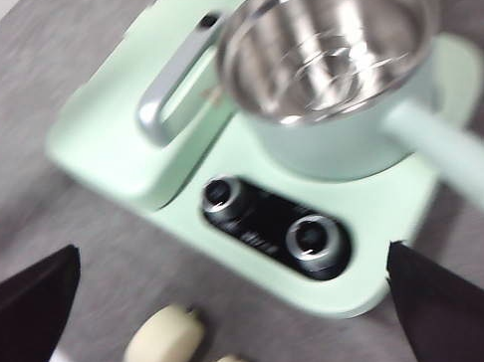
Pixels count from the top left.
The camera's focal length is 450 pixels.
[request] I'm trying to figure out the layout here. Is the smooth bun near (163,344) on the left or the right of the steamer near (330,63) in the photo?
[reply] left
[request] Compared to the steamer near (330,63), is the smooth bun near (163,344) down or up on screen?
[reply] down
